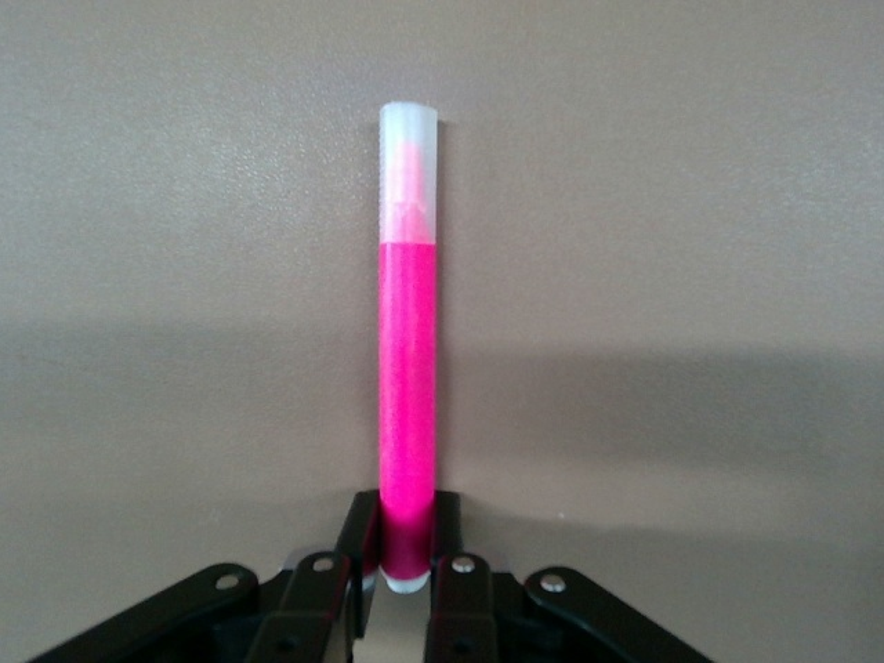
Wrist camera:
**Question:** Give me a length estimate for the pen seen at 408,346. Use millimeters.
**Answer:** 130 millimeters

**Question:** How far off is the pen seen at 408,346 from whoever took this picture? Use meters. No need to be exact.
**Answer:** 0.14 meters

